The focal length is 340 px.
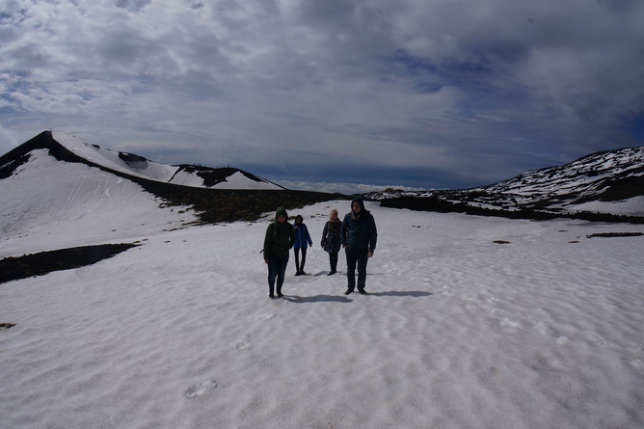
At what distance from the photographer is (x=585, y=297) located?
8138mm

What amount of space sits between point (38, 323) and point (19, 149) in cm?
8305

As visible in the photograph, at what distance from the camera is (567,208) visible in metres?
62.7

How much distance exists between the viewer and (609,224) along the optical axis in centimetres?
2688

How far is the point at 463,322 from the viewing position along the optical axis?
692 centimetres

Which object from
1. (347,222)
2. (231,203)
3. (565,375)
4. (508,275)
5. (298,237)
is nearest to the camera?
(565,375)

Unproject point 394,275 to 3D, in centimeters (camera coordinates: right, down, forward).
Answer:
(258, 219, 1207)

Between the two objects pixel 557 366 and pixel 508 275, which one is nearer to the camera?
pixel 557 366

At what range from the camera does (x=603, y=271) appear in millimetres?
11009

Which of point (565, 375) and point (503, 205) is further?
point (503, 205)

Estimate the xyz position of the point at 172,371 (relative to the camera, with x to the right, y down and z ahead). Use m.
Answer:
(-2.44, 2.56, 5.34)

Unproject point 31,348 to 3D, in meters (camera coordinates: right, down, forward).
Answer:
(-5.80, 2.68, 6.48)

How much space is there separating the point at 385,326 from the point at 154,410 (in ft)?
14.2

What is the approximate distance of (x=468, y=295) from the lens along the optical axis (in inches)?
347

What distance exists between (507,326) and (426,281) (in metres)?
4.14

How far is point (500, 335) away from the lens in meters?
6.18

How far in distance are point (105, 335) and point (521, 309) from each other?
9010mm

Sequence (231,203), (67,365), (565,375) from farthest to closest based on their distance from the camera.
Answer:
1. (231,203)
2. (67,365)
3. (565,375)

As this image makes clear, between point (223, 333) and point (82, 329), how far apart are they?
3524 mm

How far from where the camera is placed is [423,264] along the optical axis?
1384 cm

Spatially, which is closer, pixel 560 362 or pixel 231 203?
pixel 560 362

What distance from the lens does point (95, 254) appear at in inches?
857

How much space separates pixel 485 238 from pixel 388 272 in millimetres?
12771
